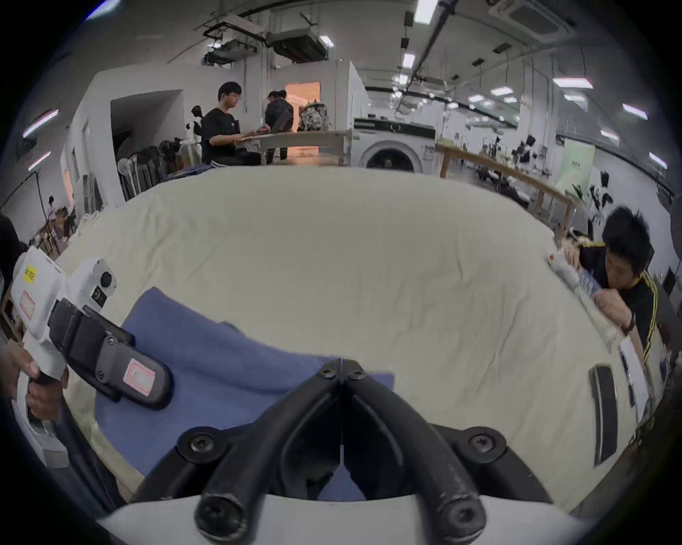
Camera-to-spot at x=293, y=101 range?
A: 3.2 metres
B: 4.8 metres
Answer: B
Camera-to-spot at x=402, y=100 range?
A: 5.4 metres
B: 3.1 metres
C: 1.0 metres
D: 1.7 metres
Answer: A
Camera-to-spot at x=196, y=200 range?
A: 0.8 metres
B: 0.5 metres
C: 0.3 metres
D: 0.2 metres
Answer: B
Camera-to-spot at x=484, y=170 range?
A: 7.9 metres
B: 4.8 metres
Answer: B
Camera-to-spot at x=216, y=139 range?
A: 0.6 metres
B: 1.2 metres
Answer: B
Camera-to-spot at x=282, y=277 range?
A: 2.0 metres
B: 0.5 metres
C: 0.3 metres
D: 1.0 metres
Answer: C
